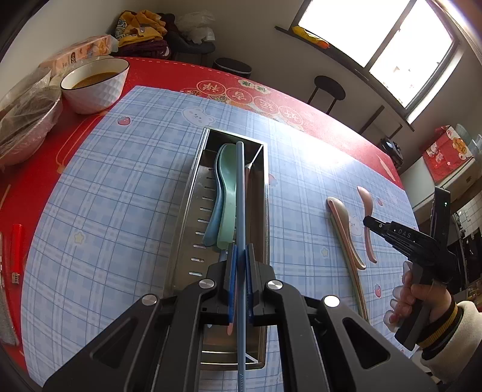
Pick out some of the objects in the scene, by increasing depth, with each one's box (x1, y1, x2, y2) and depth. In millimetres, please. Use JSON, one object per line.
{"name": "metal tray", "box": [164, 128, 269, 370], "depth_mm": 190}
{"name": "blue spoon", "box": [202, 144, 227, 246], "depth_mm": 199}
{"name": "green spoon", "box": [217, 144, 236, 250], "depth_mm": 251}
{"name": "pink spoon", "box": [357, 186, 377, 263], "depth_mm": 271}

